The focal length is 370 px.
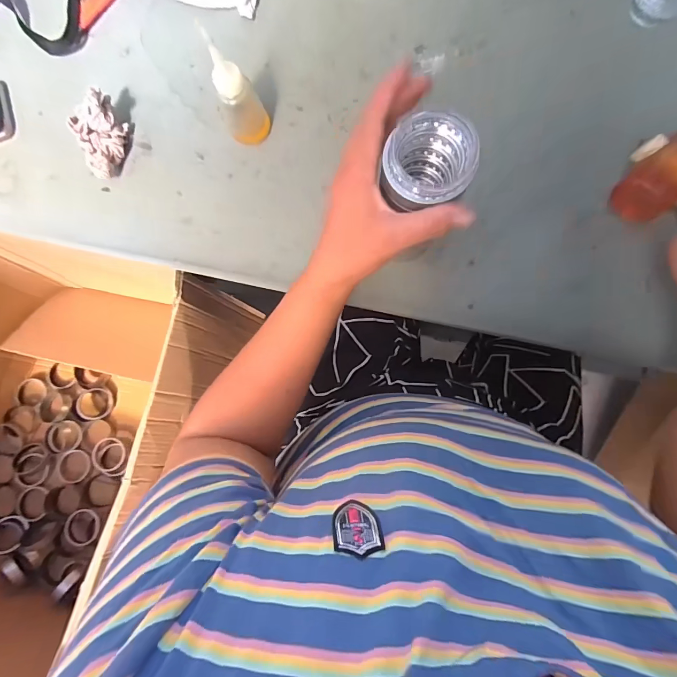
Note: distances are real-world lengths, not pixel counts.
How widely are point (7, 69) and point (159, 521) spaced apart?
61.8 centimetres

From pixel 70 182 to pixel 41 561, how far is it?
758 millimetres

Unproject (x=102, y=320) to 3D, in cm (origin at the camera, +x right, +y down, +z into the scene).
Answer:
(-66.2, -5.2, 103.1)

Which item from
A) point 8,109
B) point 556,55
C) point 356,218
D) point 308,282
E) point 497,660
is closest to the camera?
point 497,660

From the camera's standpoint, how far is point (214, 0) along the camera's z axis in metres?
0.458

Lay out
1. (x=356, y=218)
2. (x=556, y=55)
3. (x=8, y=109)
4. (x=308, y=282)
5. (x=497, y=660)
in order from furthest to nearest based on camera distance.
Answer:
(x=8, y=109) > (x=556, y=55) > (x=308, y=282) > (x=356, y=218) > (x=497, y=660)

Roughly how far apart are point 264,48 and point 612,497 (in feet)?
1.939

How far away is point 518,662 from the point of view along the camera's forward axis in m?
0.183

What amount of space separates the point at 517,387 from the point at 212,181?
505mm

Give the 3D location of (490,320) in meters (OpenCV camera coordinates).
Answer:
(0.174, -0.022, 0.433)

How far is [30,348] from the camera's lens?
2.848 ft

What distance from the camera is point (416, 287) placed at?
460mm

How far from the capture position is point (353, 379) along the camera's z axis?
19.25 inches

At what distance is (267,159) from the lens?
459 millimetres

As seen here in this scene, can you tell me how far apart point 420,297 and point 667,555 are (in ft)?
1.001

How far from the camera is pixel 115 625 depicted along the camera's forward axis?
18.1cm

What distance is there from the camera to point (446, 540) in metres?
0.225

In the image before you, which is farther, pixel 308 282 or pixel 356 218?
pixel 308 282

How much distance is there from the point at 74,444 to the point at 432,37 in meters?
1.031

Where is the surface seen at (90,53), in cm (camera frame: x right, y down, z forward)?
(-32.9, -37.9, 47.7)

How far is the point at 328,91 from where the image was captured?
0.460 metres

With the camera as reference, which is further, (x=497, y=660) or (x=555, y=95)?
(x=555, y=95)

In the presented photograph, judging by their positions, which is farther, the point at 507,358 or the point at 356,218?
the point at 507,358
